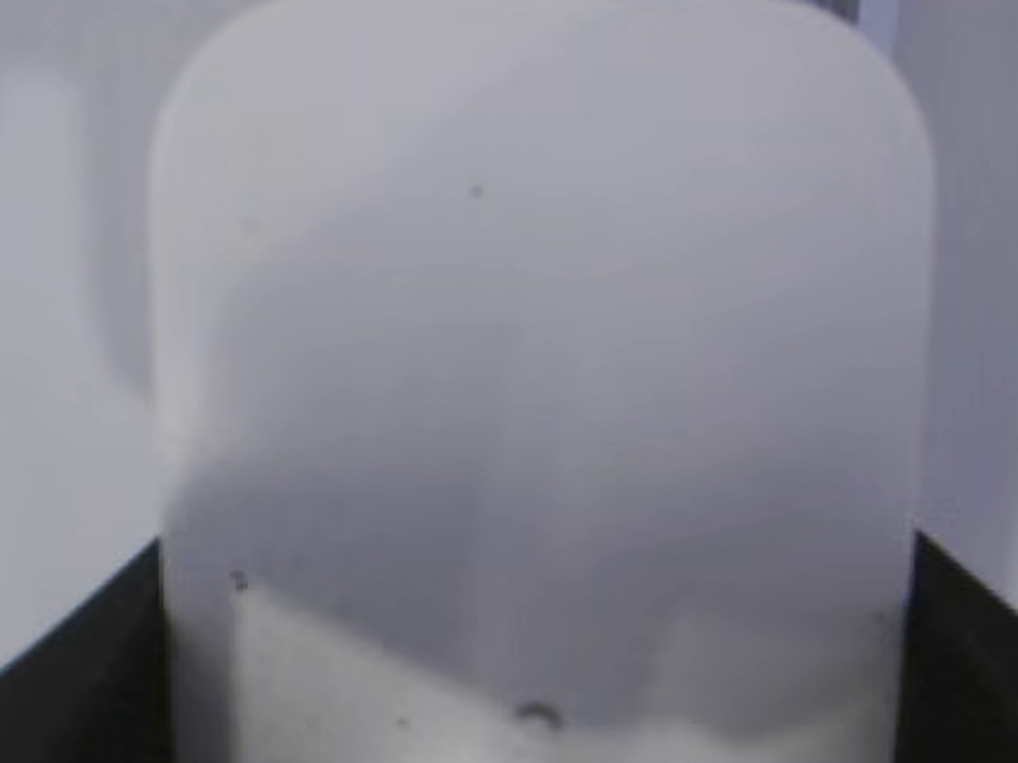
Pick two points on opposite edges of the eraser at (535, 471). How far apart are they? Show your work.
Physical size: about 6.2 cm
Edges: (167, 471), (918, 471)
Apparent size = 918 - 167 = 751 px
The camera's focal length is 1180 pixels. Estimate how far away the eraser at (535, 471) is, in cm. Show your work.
Depth = focal length * physical size / apparent size = 1180 * 6.2 / 751 = 9.7 cm
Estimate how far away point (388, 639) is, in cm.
10.0
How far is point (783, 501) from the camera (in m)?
0.100
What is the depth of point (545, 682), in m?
0.101
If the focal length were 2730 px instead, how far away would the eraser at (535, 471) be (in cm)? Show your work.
Depth = focal length * physical size / apparent size = 2730 * 6.2 / 751 = 22.5 cm
